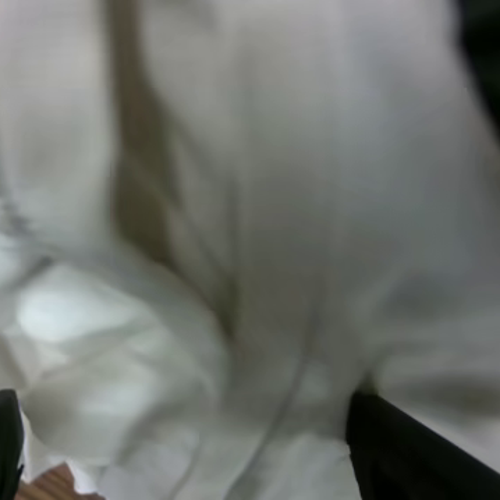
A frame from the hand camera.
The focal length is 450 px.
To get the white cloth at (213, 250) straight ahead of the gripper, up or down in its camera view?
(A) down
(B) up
(B) up
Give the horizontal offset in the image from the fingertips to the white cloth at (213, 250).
right: 0.4 cm
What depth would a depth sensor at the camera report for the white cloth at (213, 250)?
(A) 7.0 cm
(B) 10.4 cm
(B) 10.4 cm
